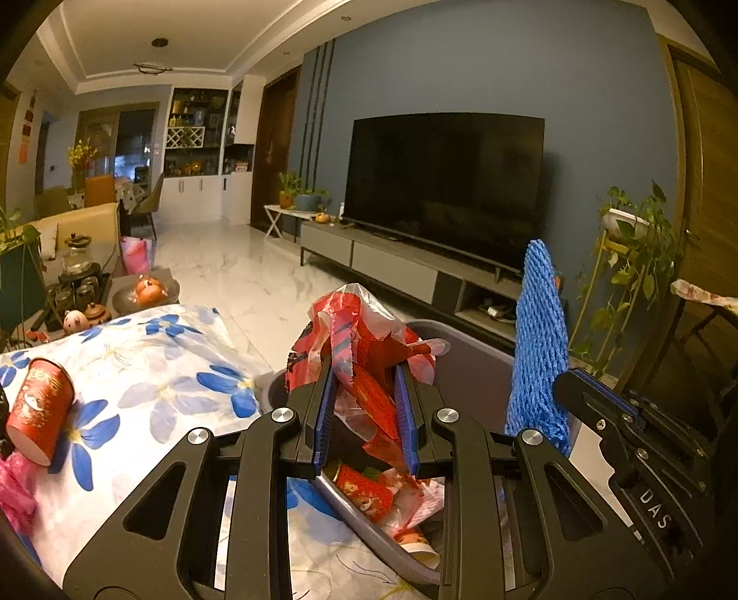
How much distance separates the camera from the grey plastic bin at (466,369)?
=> The grey plastic bin at (466,369) sits about 29.6 centimetres away.
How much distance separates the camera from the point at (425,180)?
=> The point at (425,180) sits about 157.3 centimetres away.
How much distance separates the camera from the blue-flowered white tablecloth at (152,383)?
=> The blue-flowered white tablecloth at (152,383) sits about 19.6 centimetres away.
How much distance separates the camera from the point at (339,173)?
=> The point at (339,173) sits about 233.0 centimetres away.
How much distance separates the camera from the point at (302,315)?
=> The point at (302,315) sits about 154.3 centimetres away.
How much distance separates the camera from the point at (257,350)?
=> The point at (257,350) sits about 120.5 centimetres away.
